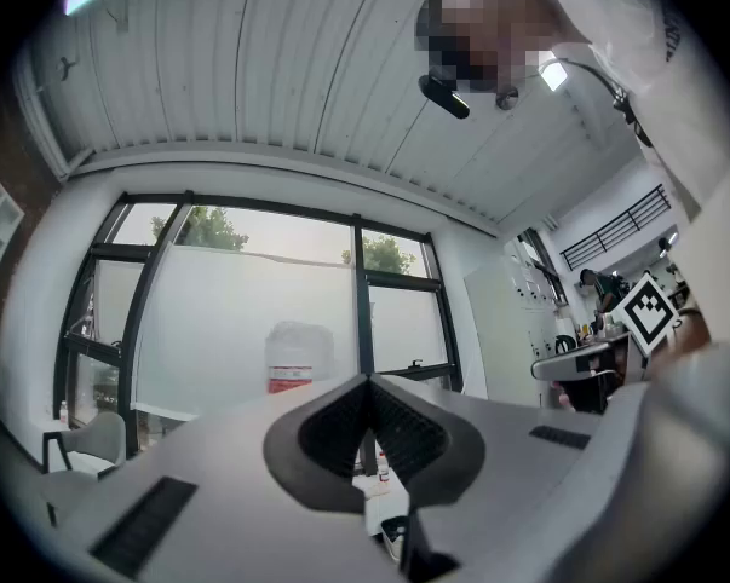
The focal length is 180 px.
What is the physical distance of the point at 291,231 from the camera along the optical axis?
149.8cm

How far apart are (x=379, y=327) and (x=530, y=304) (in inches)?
48.09

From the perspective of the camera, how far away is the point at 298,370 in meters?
0.57

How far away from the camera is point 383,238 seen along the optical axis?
185.4 cm

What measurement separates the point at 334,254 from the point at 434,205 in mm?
1188

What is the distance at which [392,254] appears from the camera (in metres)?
1.81

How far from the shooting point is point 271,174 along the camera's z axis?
1247 mm

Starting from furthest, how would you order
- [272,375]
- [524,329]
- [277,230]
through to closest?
[277,230], [524,329], [272,375]

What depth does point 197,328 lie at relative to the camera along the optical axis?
3.164ft

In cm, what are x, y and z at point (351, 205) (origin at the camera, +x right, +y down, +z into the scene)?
(-12.6, -82.5, 163.3)

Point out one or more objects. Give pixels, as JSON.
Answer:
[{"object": "ceiling", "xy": [335, 78]}]

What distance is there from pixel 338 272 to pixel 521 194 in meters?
2.48

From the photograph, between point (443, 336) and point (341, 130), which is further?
point (443, 336)

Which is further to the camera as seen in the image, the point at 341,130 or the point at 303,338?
the point at 341,130

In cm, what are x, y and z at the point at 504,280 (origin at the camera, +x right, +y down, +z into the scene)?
(107.1, -8.5, 120.9)

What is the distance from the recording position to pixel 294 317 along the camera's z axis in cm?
124.6

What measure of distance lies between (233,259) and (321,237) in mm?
764

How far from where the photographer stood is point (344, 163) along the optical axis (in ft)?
4.70
